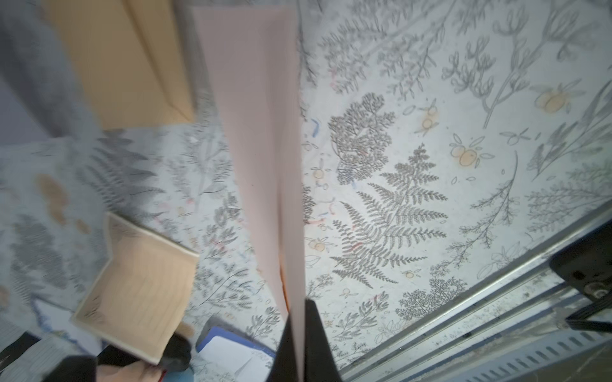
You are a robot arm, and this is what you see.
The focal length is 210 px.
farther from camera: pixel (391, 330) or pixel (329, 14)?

pixel (391, 330)

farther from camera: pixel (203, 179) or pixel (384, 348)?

pixel (384, 348)

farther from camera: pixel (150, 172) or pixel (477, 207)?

pixel (150, 172)

